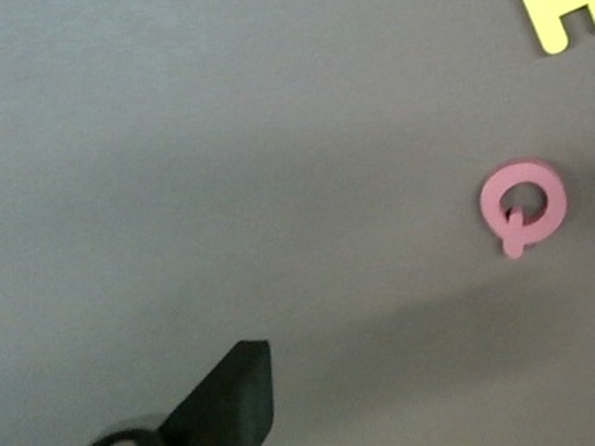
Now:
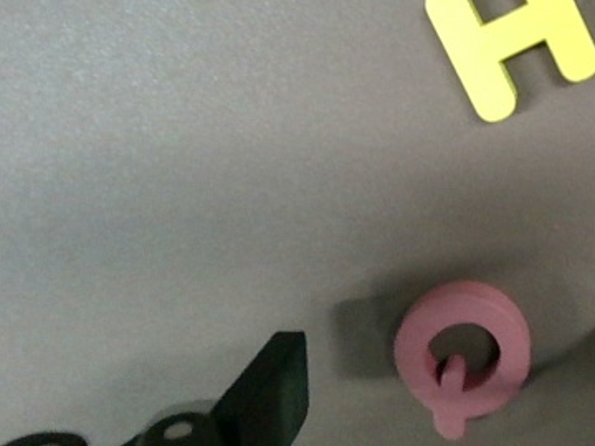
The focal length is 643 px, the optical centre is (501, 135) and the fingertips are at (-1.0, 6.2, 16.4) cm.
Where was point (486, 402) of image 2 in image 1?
[538, 233]
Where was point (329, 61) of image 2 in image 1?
[450, 13]
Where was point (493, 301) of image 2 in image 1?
[545, 169]
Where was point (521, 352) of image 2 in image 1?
[562, 203]
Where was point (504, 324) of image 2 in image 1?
[552, 184]
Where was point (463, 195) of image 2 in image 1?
[527, 102]
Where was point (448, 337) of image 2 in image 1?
[513, 190]
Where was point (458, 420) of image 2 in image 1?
[519, 245]
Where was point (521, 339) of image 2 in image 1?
[562, 194]
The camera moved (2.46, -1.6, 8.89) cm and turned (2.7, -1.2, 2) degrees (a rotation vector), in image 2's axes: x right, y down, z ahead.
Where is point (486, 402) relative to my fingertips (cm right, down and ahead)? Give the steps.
Same point in image 1: (538, 233)
Lens distortion: small
Without the rotation = (538, 233) rotated by (-2.7, 1.2, -2) degrees = (556, 263)
Parallax in y = 263 − 402 = -139 px
Pixels from centre = 263 − 135 = 128 px
Depth = (focal length × move down − pixels from centre × move ahead) / parallax = (643 × (-1.6) − 128 × 8.89) / (-139) = (-1028.8 − 1137.92) / (-139) = -2166.72 / (-139) = 15.6 cm
Right of the camera = (x − centre x) × depth / focal length = (486 − 501) × 15.6 / 643 = -0.4 cm
Down from the camera = (y − centre y) × depth / focal length = (402 − 135) × 15.6 / 643 = 6.5 cm
From the fingertips = (right, down, depth) − fingertips = (-0.4, 6.5, 15.6) − (-1.0, 6.2, 16.4) = (0.6, 0.3, -0.8) cm
Is that point where the fingertips would close? yes
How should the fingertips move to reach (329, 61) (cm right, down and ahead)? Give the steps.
Same point in image 1: (450, 13)
Lens distortion: small
Without the rotation = (450, 13) rotated by (-2.7, 1.2, -2) degrees = (460, 46)
Parallax in x = 460 − 329 = 131 px
Pixels from centre = 460 − 501 = -41 px
Depth = (focal length × move right − pixels from centre × move ahead) / parallax = (643 × 2.46 − (-41) × 8.89) / 131 = (1581.78 − (-364.49)) / 131 = 1946.27 / 131 = 14.9 cm
Right of the camera = (x − centre x) × depth / focal length = (329 − 501) × 14.9 / 643 = -4.0 cm
Down from the camera = (y − centre y) × depth / focal length = (61 − 135) × 14.9 / 643 = -1.7 cm
From the fingertips = (right, down, depth) − fingertips = (-4.0, -1.7, 14.9) − (-1.0, 6.2, 16.4) = (-3.0, -7.9, -1.5) cm
Is that point where the fingertips would close? no
